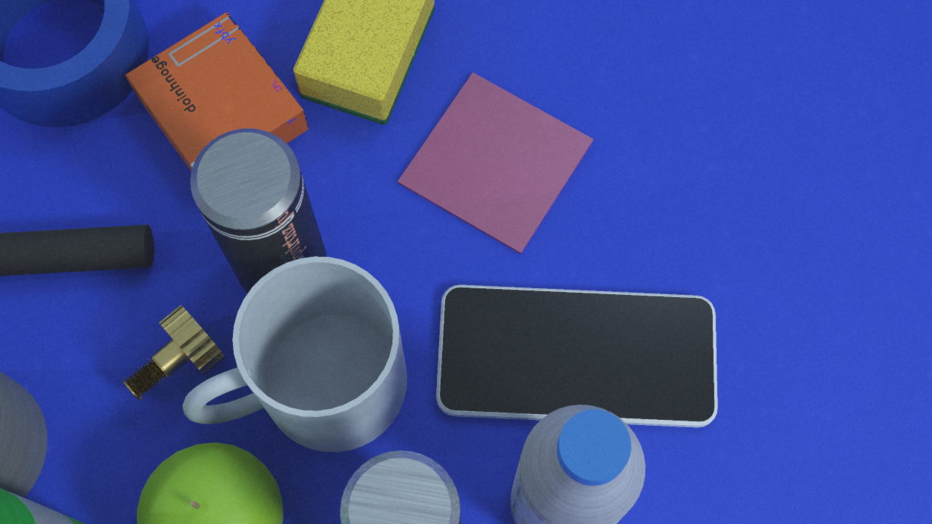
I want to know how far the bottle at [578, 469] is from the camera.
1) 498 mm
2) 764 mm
1
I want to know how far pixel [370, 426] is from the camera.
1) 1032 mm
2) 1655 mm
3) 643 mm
3
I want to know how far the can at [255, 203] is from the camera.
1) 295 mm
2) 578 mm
2
